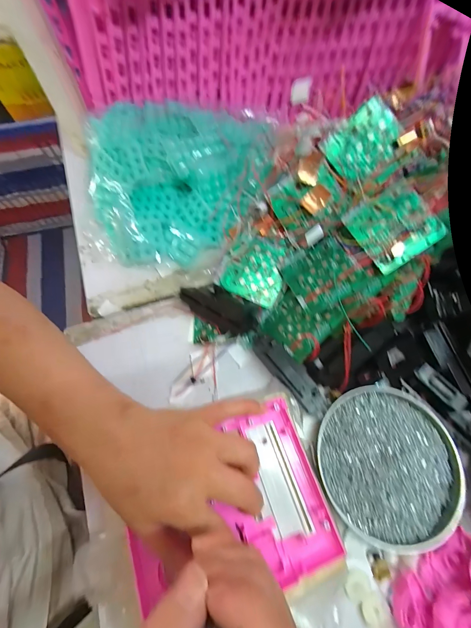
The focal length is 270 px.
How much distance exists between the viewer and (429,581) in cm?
23.9

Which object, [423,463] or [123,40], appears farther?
[123,40]

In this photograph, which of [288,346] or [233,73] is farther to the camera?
[233,73]

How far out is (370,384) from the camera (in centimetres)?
29.4

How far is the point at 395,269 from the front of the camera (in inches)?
11.04

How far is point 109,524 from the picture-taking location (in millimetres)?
243

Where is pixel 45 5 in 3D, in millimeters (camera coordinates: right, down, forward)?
(-231, -375, 334)

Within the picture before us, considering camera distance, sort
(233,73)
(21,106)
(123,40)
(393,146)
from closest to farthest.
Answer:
(393,146) → (123,40) → (233,73) → (21,106)

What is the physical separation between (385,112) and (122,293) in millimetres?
353

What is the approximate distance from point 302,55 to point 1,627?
27.29 inches

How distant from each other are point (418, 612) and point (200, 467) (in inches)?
8.80

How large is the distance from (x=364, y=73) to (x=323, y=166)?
0.794 ft

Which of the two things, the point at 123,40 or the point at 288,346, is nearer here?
the point at 288,346

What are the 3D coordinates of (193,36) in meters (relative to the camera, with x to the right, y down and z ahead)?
(-0.055, -0.358, 0.355)

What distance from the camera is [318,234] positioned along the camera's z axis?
0.976 ft

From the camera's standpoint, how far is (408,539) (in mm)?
249

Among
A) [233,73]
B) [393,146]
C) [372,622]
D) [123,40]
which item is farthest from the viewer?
[233,73]

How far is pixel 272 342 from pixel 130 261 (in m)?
0.213

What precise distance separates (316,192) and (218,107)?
24.7cm

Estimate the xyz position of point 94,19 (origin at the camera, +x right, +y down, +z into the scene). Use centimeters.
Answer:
(-15.8, -32.9, 30.7)

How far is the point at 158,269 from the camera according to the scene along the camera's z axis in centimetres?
36.0

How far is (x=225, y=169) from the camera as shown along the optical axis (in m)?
0.384

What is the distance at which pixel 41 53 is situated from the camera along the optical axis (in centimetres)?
31.8
